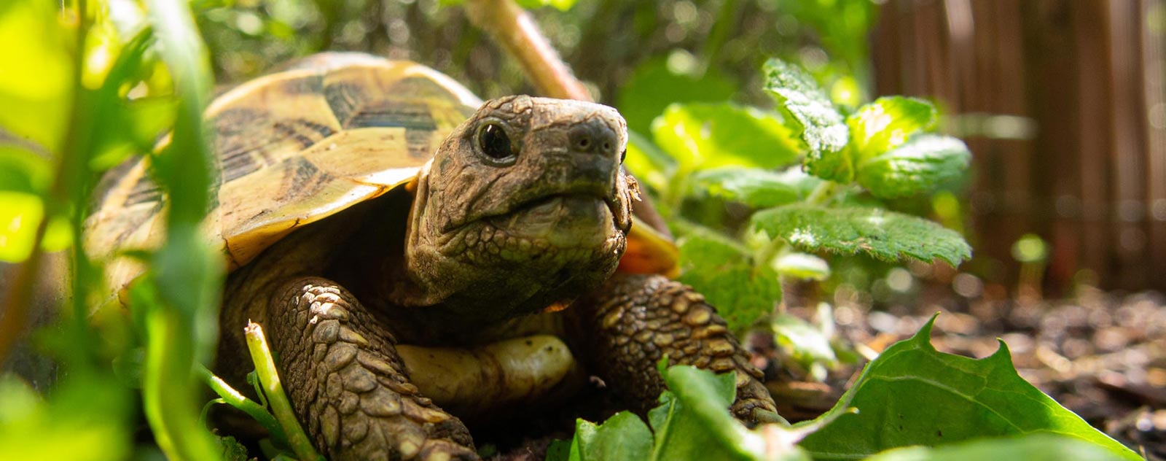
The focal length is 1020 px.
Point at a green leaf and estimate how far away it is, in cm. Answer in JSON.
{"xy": [862, 233], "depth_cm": 20.9}
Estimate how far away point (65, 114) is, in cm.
13.3
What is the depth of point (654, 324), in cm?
23.2
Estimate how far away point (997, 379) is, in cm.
18.1
